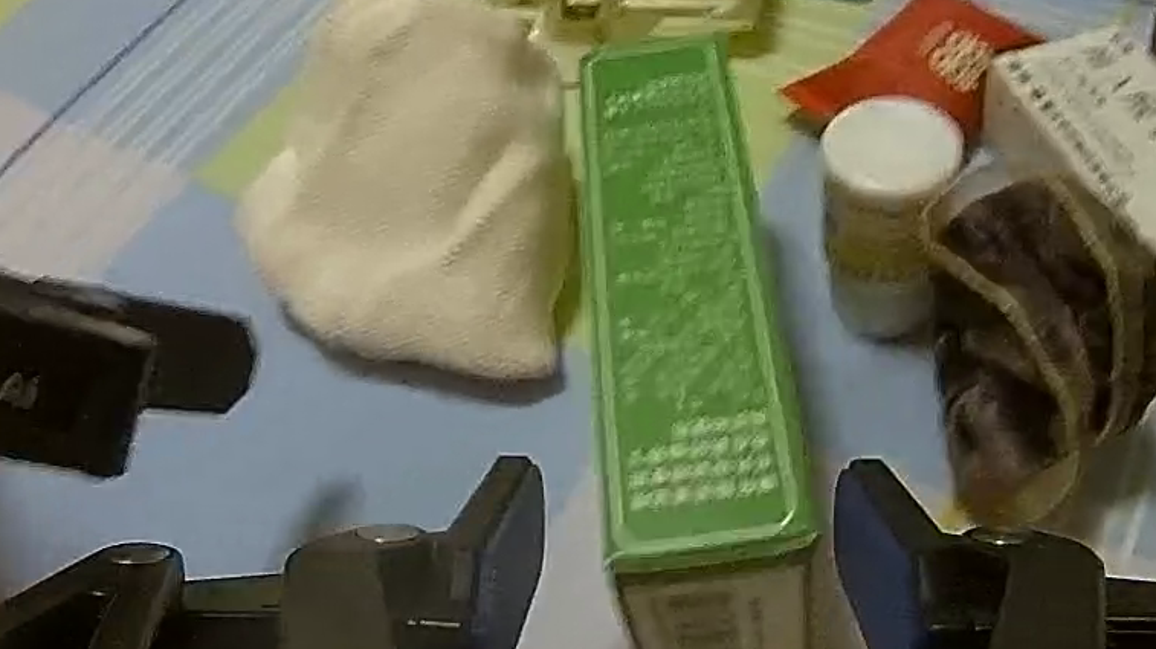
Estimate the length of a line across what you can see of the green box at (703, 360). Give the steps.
Physical size ≈ 2.6 cm
Endpoints: (594, 373), (785, 351)
Size in pixels = √((785 − 594)² + (373 − 351)²) = 192 px
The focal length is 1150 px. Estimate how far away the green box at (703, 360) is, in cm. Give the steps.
Distance from the camera = focal length × physical size / size in pixels = 1150 × 2.6 / 192 = 15.6 cm
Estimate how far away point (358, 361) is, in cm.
25.1
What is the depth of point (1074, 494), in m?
0.211
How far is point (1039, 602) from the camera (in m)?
0.084
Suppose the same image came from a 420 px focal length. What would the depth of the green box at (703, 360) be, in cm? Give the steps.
Distance from the camera = focal length × physical size / size in pixels = 420 × 2.6 / 192 = 5.7 cm
